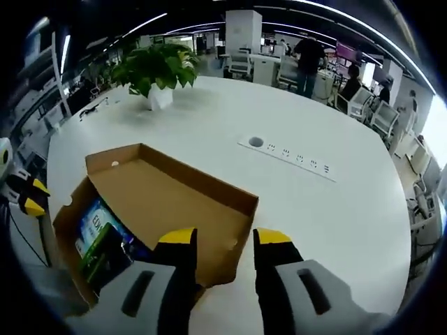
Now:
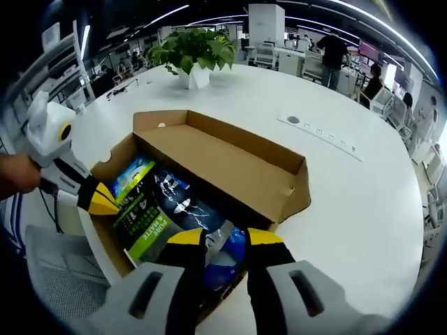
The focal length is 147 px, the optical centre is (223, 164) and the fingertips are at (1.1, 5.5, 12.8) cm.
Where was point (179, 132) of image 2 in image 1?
[132, 170]
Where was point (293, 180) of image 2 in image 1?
[244, 224]
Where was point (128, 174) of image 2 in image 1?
[90, 216]
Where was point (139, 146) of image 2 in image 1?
[95, 189]
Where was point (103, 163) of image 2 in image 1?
[67, 207]
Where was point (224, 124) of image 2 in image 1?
[174, 162]
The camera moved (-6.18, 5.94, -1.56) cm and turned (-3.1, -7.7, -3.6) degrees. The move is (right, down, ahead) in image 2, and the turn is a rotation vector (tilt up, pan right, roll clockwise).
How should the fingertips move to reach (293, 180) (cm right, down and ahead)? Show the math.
Match in image 1: (244, 224)
Lens distortion: too large to triangulate
Depth by eye ≈ 23.1 cm
Right of the camera ≈ 11.9 cm
Down from the camera ≈ 2.6 cm
From the fingertips = (right, down, depth) - fingertips = (11.9, 2.6, 23.1) - (1.1, 5.5, 12.8) = (10.8, -2.9, 10.3) cm
Between the fingers? no
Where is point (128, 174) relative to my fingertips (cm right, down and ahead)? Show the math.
Match in image 1: (90, 216)
Lens distortion: too large to triangulate
Depth by eye ≈ 25.1 cm
Right of the camera ≈ -19.3 cm
Down from the camera ≈ 2.0 cm
From the fingertips = (right, down, depth) - fingertips = (-19.3, 2.0, 25.1) - (1.1, 5.5, 12.8) = (-20.4, -3.5, 12.3) cm
Between the fingers? no
